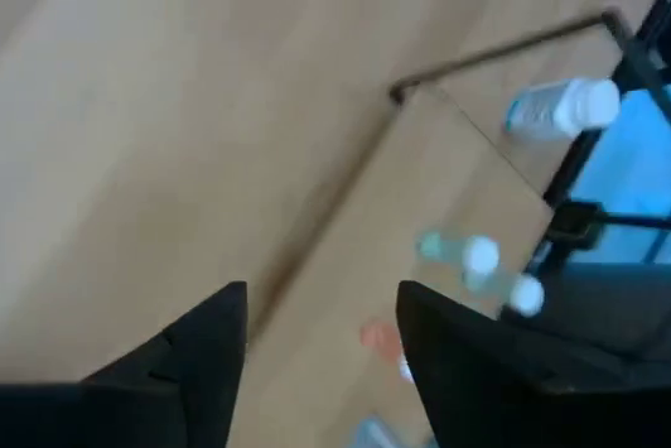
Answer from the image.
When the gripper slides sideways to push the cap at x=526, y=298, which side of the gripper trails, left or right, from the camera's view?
Left
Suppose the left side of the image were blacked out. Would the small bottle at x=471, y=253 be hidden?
No
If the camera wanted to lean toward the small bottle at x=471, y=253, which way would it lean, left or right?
Right
